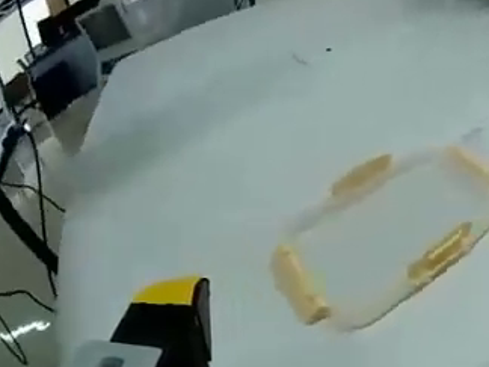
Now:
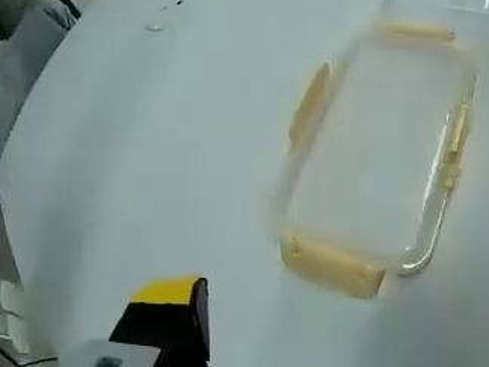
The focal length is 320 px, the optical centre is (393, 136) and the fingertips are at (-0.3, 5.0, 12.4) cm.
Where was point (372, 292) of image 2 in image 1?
[311, 319]
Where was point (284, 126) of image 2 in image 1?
[331, 179]
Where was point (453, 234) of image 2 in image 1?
[401, 316]
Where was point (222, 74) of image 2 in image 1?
[322, 122]
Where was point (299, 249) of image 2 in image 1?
[286, 261]
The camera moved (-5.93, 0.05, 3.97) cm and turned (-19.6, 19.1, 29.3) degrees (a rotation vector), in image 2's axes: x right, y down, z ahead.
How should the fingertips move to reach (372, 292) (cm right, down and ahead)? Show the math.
Same point in image 1: (311, 319)
Lens distortion: too large to triangulate
Depth ~ 17.2 cm
Right of the camera ~ -1.3 cm
Down from the camera ~ 9.1 cm
From the fingertips = (right, down, depth) - fingertips = (-1.3, 9.1, 17.2) - (-0.3, 5.0, 12.4) = (-1.0, 4.1, 4.8) cm
Between the fingers? no
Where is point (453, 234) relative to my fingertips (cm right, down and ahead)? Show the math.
Same point in image 1: (401, 316)
Lens distortion: too large to triangulate
Depth ~ 18.4 cm
Right of the camera ~ 3.6 cm
Down from the camera ~ 5.9 cm
From the fingertips = (right, down, depth) - fingertips = (3.6, 5.9, 18.4) - (-0.3, 5.0, 12.4) = (3.9, 0.9, 6.0) cm
Between the fingers? no
